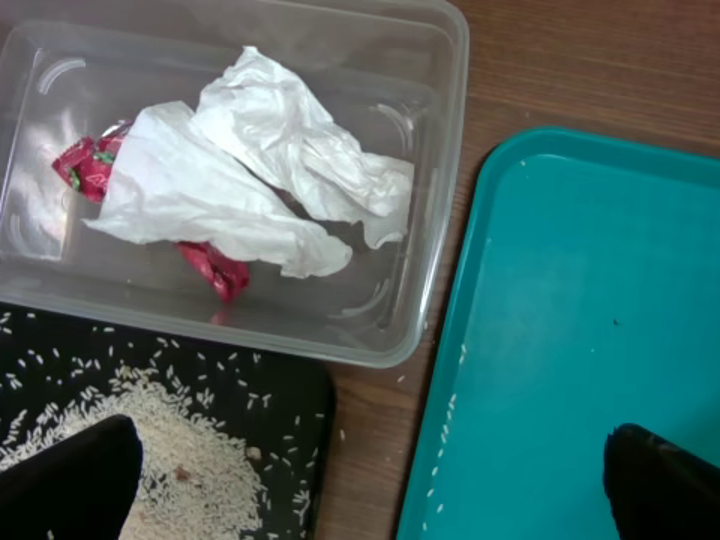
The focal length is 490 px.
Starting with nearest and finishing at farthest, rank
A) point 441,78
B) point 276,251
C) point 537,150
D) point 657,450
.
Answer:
point 657,450 < point 441,78 < point 276,251 < point 537,150

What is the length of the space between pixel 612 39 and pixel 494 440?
0.291 m

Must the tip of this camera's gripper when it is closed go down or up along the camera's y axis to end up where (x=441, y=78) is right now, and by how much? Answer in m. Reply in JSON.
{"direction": "up", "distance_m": 0.135}

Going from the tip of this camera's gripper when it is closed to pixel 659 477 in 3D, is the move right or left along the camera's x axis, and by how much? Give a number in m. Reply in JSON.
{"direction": "right", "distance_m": 0.047}

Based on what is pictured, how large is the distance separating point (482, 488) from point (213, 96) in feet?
1.016

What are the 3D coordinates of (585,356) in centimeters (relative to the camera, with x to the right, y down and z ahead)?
(15.1, 5.8, 31.9)

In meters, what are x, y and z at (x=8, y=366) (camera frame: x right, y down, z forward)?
(-0.248, 0.068, 0.348)

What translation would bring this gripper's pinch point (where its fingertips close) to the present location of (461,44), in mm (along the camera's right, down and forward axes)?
(47, -144, 140)

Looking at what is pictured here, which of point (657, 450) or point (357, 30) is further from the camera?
point (357, 30)

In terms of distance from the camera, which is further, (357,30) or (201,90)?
(201,90)

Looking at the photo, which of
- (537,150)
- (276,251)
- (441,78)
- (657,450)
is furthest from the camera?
(537,150)

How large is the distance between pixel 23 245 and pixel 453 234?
12.03 inches

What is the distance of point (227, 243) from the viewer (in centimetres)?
30.6

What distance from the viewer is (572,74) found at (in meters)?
0.337

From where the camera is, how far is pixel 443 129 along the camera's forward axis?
24.6 centimetres

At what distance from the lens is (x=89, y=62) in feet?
1.173

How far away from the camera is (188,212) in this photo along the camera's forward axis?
30.8 cm

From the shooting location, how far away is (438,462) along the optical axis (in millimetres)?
322

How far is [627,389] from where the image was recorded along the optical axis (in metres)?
0.316

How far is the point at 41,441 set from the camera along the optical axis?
13.44 inches

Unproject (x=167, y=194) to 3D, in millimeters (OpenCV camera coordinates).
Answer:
(-121, -48, 309)

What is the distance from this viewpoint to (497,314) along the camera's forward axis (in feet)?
1.071

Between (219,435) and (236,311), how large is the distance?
0.085 metres

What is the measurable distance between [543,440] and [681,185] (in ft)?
0.644

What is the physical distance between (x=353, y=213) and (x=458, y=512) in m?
0.208

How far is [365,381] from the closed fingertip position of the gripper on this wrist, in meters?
0.241
